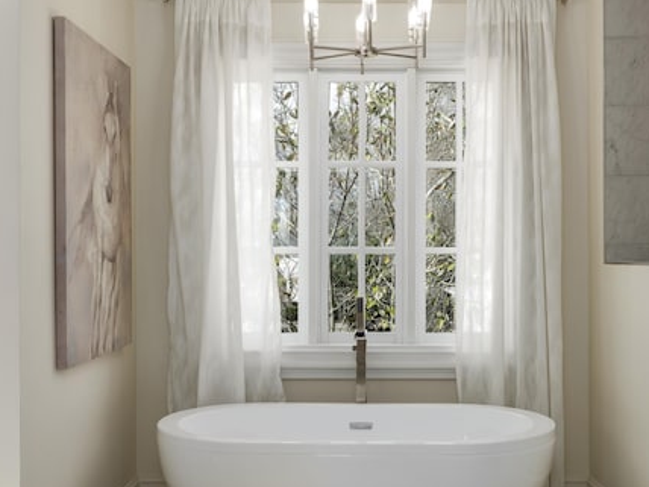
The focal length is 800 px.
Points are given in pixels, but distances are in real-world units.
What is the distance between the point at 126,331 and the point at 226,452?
1.05 m

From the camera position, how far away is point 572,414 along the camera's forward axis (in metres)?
3.98

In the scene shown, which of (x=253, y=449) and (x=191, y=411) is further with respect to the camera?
(x=191, y=411)

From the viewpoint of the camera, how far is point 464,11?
408 cm

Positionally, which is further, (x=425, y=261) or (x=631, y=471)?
(x=425, y=261)

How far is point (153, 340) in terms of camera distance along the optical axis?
161 inches

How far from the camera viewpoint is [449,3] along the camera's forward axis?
408 centimetres

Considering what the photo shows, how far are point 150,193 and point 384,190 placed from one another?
1.19 m

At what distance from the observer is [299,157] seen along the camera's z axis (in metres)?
4.17

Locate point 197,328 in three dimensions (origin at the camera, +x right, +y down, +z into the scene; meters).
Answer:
(-0.63, 0.42, 3.97)

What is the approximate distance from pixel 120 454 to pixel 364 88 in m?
2.19

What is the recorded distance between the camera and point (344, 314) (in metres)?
4.19

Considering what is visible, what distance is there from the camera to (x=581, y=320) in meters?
3.99

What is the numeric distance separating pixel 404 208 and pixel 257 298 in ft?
2.90

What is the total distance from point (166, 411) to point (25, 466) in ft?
4.58

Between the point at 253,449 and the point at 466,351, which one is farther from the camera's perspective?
the point at 466,351

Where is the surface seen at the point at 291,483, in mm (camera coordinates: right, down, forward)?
(-123, 907, 3005)

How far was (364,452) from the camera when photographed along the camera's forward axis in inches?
118

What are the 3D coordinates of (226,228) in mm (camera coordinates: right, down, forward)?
(-478, -73, 3942)

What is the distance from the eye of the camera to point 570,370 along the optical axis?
3983 millimetres

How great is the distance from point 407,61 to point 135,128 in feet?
4.66
